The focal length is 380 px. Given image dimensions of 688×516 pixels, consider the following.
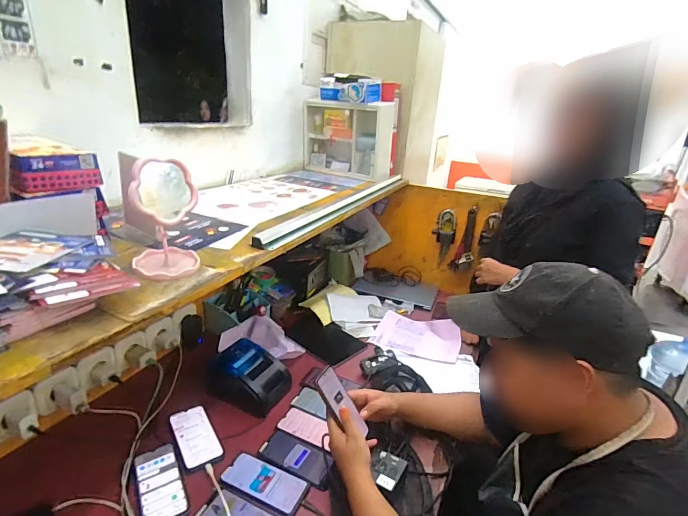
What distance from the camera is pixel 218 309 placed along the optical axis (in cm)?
116.9

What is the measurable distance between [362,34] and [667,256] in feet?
5.500

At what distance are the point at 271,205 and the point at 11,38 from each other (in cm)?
58.5

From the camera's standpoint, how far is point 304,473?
76.7 centimetres

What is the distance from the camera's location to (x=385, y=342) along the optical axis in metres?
1.237

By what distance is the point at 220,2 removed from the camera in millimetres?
1190

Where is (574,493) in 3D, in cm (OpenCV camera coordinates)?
(39.5, 40.4, 65.6)

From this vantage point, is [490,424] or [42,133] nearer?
[42,133]

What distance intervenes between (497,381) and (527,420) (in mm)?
87

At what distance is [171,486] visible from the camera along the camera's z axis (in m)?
0.720

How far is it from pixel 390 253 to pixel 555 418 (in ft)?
3.681

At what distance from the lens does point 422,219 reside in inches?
61.72

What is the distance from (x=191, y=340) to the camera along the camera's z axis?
104.9 centimetres

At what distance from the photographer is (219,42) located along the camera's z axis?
47.33 inches

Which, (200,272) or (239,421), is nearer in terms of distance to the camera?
(200,272)

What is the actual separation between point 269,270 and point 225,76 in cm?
66.7

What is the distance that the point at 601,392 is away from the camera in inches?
21.03

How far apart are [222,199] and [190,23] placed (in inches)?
19.35

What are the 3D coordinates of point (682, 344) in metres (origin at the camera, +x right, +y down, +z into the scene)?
(1.815, 0.465, 2.054)

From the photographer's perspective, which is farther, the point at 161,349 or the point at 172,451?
the point at 161,349

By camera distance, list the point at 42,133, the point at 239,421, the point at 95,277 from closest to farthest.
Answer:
the point at 95,277
the point at 42,133
the point at 239,421

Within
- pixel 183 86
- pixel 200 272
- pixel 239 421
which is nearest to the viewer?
pixel 200 272

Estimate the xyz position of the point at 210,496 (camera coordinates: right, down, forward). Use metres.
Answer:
(-0.245, 0.439, 0.703)
